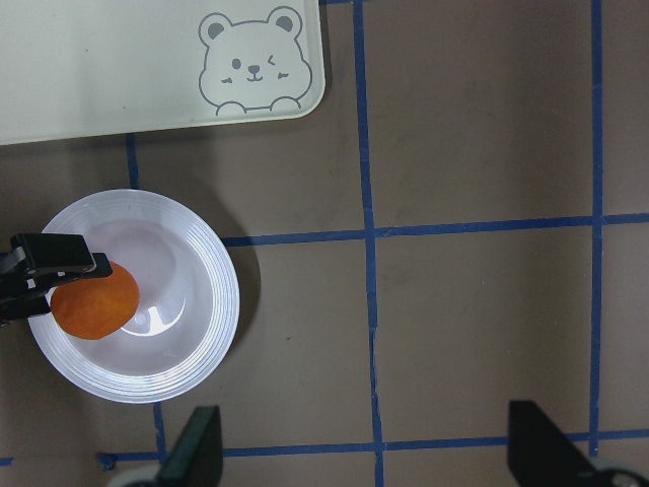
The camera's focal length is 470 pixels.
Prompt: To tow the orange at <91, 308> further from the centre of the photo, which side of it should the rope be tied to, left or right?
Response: left

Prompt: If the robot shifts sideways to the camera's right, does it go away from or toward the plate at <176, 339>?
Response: away from

